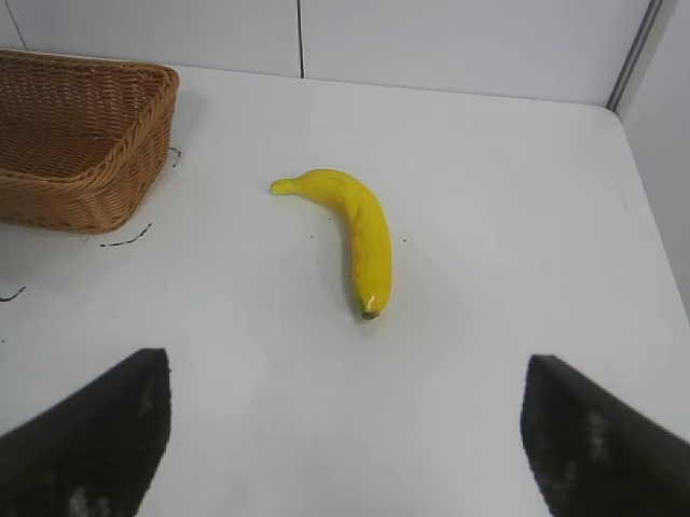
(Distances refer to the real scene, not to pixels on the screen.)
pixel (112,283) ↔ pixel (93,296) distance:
1.8 centimetres
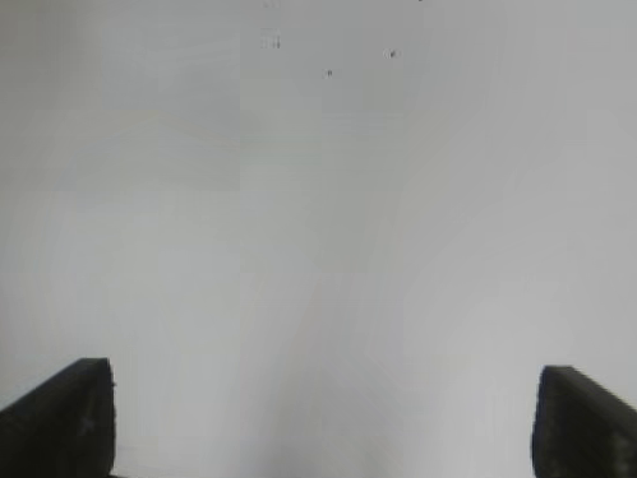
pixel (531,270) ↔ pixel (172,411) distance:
21.4 centimetres
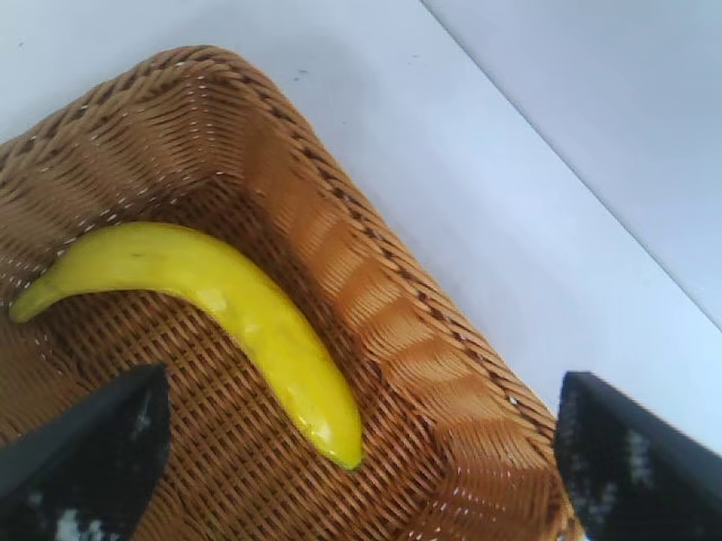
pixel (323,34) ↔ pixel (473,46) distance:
10.0 centimetres
